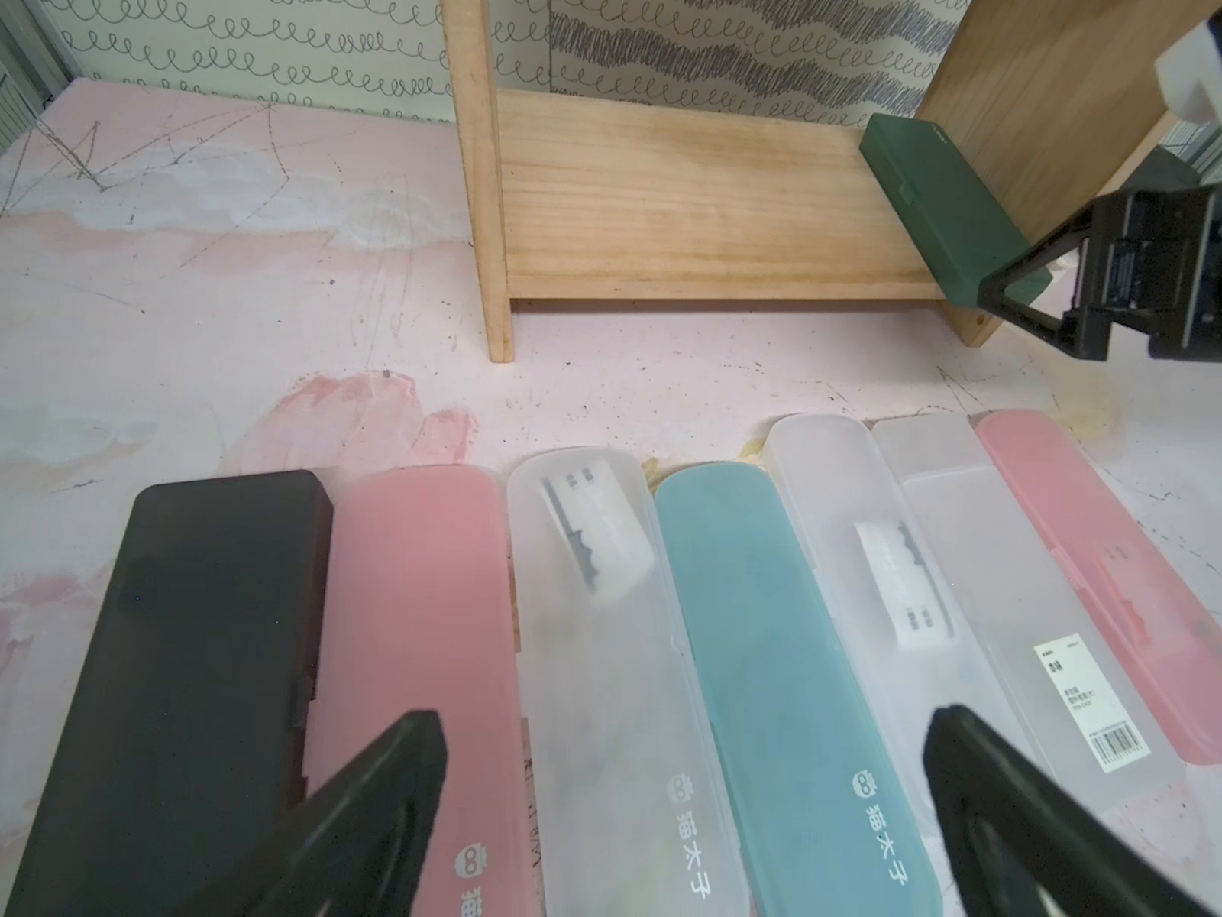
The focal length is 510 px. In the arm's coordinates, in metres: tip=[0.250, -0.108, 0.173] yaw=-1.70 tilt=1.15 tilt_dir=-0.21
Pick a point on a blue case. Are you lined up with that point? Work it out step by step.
Blue case: at (835, 854)
Where the gripper would land, going straight down: (623, 813)
Error right in the image ≈ 0.086 m
Error up in the image ≈ -0.012 m
Image right, in the arm's axes = (cos(yaw), sin(yaw)) = (cos(-1.70), sin(-1.70)) = (-0.129, -0.992)
Image up, in the arm's axes = (-sin(yaw), cos(yaw)) = (0.992, -0.129)
Move = error right × image right + error up × image up = 0.086 × (-0.129, -0.992) + (-0.012) × (0.992, -0.129) = (-0.023, -0.084) m
New position = tip + move = (0.250, -0.108) + (-0.023, -0.084) = (0.227, -0.192) m
Length of the move = √((-0.023)² + (-0.084)²) = 0.087 m
Lined up (within 0.02 m)? 0.087 ≥ 0.02, so no
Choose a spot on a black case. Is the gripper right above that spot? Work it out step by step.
Black case: at (172, 785)
Where the gripper would land, going straight down: (623, 813)
Error right in the image ≈ -0.156 m
Error up in the image ≈ 0.005 m
Image right, in the arm's axes = (cos(yaw), sin(yaw)) = (cos(-1.70), sin(-1.70)) = (-0.129, -0.992)
Image up, in the arm's axes = (-sin(yaw), cos(yaw)) = (0.992, -0.129)
Move = error right × image right + error up × image up = -0.156 × (-0.129, -0.992) + 0.005 × (0.992, -0.129) = (0.025, 0.154) m
New position = tip + move = (0.250, -0.108) + (0.025, 0.154) = (0.275, 0.046) m
Length of the move = √(0.025² + 0.154²) = 0.156 m
Lined up (within 0.02 m)? 0.156 ≥ 0.02, so no
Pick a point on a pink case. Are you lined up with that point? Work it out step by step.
Pink case: at (1207, 695)
Where the gripper would land, going straight down: (623, 813)
Error right in the image ≈ 0.325 m
Error up in the image ≈ 0.056 m
Image right, in the arm's axes = (cos(yaw), sin(yaw)) = (cos(-1.70), sin(-1.70)) = (-0.129, -0.992)
Image up, in the arm's axes = (-sin(yaw), cos(yaw)) = (0.992, -0.129)
Move = error right × image right + error up × image up = 0.325 × (-0.129, -0.992) + 0.056 × (0.992, -0.129) = (0.014, -0.330) m
New position = tip + move = (0.250, -0.108) + (0.014, -0.330) = (0.264, -0.438) m
Length of the move = √(0.014² + (-0.330)²) = 0.330 m
Lined up (within 0.02 m)? 0.330 ≥ 0.02, so no
